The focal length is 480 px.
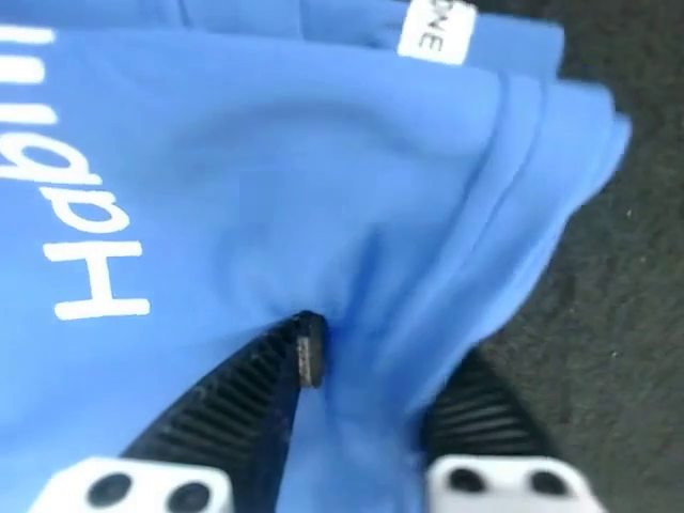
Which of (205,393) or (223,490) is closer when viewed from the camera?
(223,490)

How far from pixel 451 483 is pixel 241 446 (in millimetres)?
36

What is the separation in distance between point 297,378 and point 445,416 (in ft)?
0.123

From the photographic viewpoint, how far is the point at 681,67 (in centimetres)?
10.3

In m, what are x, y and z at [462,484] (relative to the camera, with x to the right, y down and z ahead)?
(0.020, 0.037, 0.077)

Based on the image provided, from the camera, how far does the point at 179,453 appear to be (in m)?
0.083

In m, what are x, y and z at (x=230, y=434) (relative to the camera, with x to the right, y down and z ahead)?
(-0.019, 0.034, 0.089)

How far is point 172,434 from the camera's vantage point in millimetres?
87

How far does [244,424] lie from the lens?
0.299ft

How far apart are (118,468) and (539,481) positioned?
66mm

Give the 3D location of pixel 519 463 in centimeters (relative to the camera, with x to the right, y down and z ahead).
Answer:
(3.0, 3.5, 7.9)

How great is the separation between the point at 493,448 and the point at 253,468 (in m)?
0.042

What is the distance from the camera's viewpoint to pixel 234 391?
0.098 meters

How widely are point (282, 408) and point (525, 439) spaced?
0.156ft

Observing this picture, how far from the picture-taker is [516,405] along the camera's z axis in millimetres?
93

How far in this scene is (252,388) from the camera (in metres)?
0.099

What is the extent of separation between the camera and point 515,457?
0.266 feet

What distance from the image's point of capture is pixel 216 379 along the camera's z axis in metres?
0.100

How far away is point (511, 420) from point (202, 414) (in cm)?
5.8
